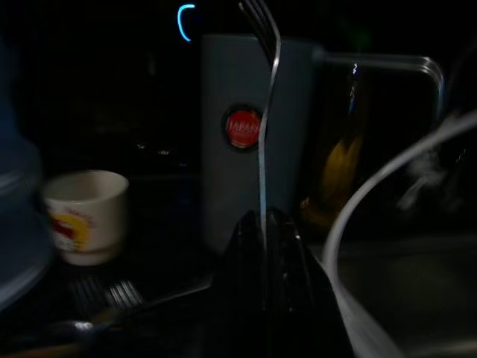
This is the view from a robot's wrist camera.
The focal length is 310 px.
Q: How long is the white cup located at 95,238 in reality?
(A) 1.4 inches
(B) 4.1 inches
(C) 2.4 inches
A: B
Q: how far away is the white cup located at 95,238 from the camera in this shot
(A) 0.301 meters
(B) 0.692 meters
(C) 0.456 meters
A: A
